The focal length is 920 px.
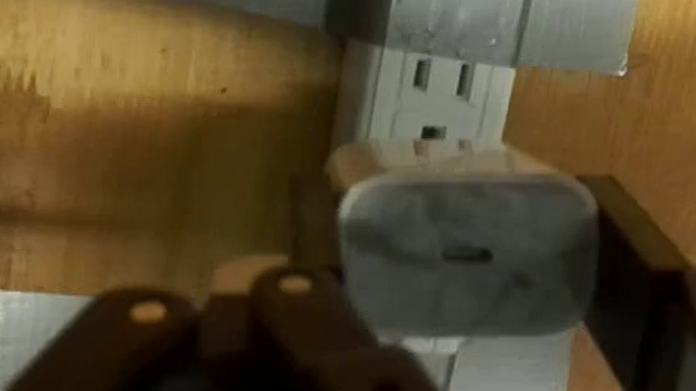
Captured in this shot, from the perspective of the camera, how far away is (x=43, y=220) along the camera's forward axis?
0.266 meters

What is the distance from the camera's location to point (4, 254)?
0.871ft

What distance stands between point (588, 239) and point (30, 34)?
0.170 metres

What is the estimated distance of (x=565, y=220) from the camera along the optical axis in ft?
0.500

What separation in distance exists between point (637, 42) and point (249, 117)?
0.433ft

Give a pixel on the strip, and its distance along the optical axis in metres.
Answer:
(445, 94), 0.263 metres

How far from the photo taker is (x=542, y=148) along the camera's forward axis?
30.8 cm

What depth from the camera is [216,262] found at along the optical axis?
0.928 ft

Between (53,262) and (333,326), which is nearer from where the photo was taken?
(333,326)

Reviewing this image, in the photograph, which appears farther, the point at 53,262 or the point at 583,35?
the point at 583,35

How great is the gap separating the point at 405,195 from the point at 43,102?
148mm

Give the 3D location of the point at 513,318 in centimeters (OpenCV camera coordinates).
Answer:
(2.7, 2.0, 15.3)

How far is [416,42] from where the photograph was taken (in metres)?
0.256

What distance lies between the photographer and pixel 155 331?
11.1cm

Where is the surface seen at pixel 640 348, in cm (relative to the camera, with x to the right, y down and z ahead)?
(4.3, 2.3, 13.9)

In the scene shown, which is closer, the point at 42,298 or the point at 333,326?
the point at 333,326

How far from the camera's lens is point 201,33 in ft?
0.875

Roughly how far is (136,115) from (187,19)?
0.032 meters
